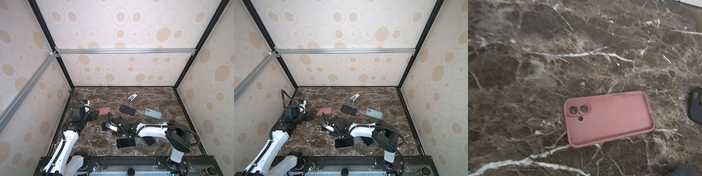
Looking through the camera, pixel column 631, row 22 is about 40.7 cm away.
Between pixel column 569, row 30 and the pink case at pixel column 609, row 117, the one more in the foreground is the pink case at pixel column 609, row 117.
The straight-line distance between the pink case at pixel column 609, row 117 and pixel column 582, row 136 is 5.5 cm.
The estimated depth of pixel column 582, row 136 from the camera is 28.0 cm.
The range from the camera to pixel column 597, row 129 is 28.6 cm.
